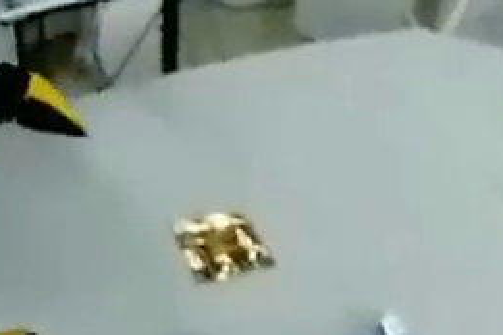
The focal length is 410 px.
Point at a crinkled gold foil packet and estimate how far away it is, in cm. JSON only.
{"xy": [222, 247], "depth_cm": 30.9}
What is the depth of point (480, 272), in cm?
31.1
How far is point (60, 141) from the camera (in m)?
0.40
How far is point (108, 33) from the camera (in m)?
1.63
